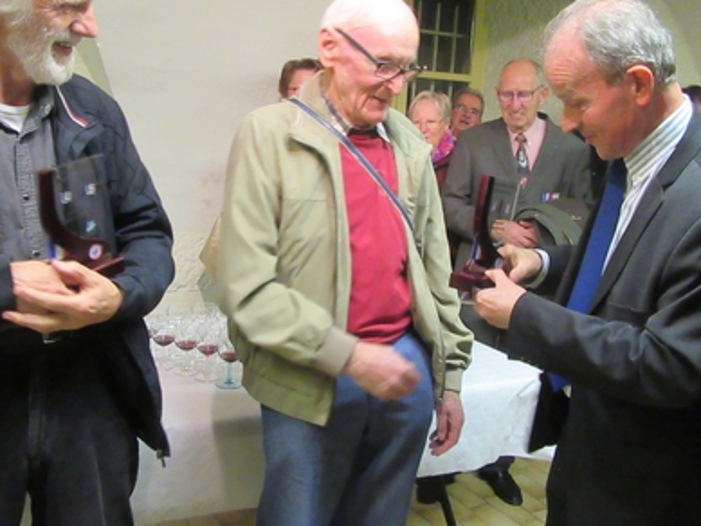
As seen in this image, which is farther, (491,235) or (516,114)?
(516,114)

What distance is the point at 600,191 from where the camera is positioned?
4.91ft

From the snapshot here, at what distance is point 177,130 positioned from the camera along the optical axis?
3278mm

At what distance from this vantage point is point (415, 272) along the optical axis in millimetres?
1582

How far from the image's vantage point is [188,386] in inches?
78.4

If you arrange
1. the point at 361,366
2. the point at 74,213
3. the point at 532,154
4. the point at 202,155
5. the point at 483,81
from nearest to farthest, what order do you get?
1. the point at 74,213
2. the point at 361,366
3. the point at 532,154
4. the point at 202,155
5. the point at 483,81

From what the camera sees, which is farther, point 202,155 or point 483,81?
point 483,81

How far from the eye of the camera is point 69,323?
1163 millimetres

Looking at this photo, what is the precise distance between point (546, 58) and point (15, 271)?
3.16ft

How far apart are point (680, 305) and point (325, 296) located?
648mm

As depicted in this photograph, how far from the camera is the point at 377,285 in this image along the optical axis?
60.5 inches

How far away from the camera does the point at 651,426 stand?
130 centimetres

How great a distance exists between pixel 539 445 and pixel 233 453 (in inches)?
30.4

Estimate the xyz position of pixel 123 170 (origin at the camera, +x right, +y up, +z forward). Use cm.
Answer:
(-43, 18, 140)

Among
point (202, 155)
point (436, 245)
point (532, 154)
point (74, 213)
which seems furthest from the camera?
point (202, 155)

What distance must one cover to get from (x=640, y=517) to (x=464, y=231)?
150cm

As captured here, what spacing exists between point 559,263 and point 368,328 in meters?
0.50

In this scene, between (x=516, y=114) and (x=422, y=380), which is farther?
(x=516, y=114)

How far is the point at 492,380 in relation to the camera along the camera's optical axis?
215 centimetres

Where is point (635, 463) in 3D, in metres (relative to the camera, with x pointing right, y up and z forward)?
(0.49, -0.35, 1.30)

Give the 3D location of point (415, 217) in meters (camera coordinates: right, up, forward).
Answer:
(0.14, 0.10, 1.64)

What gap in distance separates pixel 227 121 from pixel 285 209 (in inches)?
78.8

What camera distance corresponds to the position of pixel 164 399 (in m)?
1.92
